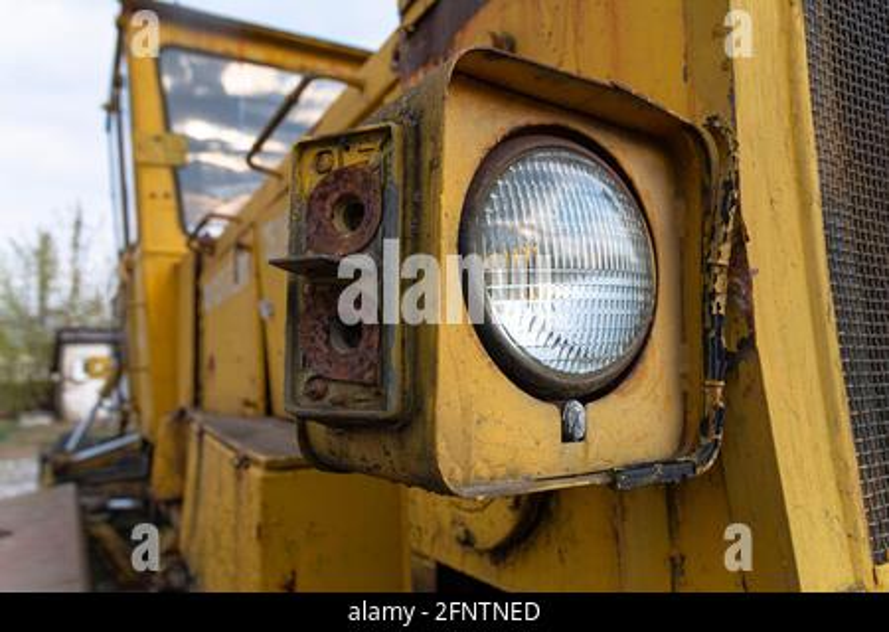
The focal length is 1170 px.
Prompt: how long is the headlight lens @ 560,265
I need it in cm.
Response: I make the headlight lens @ 560,265 about 17.2 centimetres.

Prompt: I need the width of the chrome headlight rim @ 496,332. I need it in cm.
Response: Close to 17.6 centimetres.

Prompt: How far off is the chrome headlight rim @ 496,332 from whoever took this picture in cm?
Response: About 74.4 centimetres.

